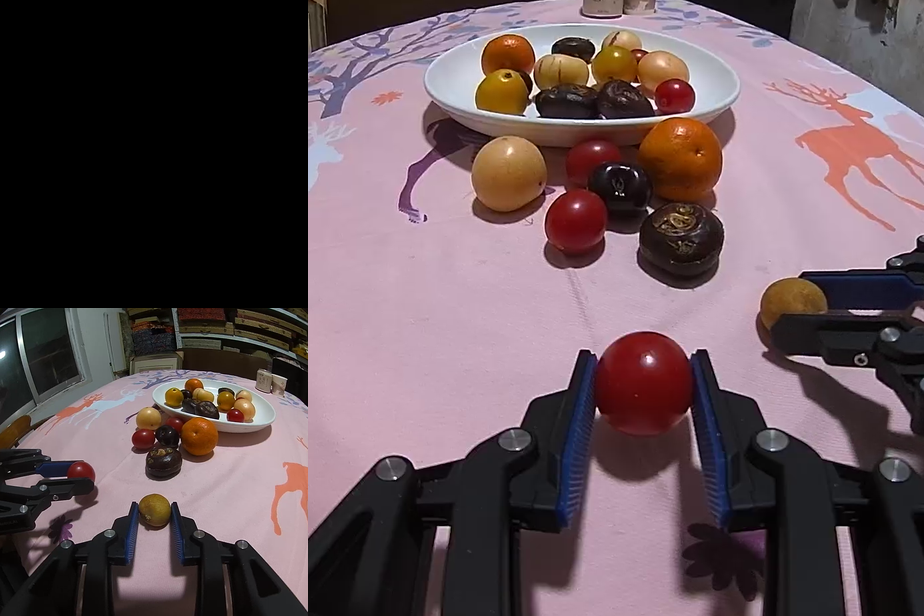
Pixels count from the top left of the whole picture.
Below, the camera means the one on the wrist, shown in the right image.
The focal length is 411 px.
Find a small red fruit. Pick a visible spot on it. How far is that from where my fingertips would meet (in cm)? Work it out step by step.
Where the fingertips would meet: pixel (640, 370), depth ~ 13.1 cm
Small red fruit: pixel (644, 390), depth ~ 10.3 cm
Forward = object depth - fingertip depth = 10.3 - 13.1 = -2.8 cm
Right of the fingertips ~ 0.1 cm
Down from the fingertips ~ -0.1 cm
Total distance = sqrt(forward**2 + right**2 + down**2) = sqrt((-2.8)**2 + 0.1**2 + (-0.1)**2) = 2.8 cm
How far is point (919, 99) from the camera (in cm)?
120.9
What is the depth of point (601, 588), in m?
0.091
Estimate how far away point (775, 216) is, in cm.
23.1
